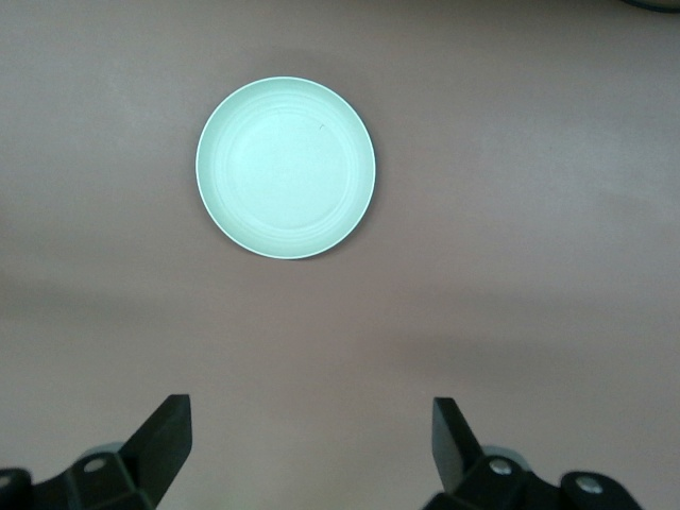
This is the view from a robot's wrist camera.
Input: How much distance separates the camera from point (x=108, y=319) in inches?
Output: 22.6 inches
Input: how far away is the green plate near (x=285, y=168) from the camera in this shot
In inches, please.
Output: 21.3 inches
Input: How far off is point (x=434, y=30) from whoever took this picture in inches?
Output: 20.4 inches
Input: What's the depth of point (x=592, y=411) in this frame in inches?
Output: 23.8 inches
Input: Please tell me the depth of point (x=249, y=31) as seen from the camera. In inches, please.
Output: 20.2 inches
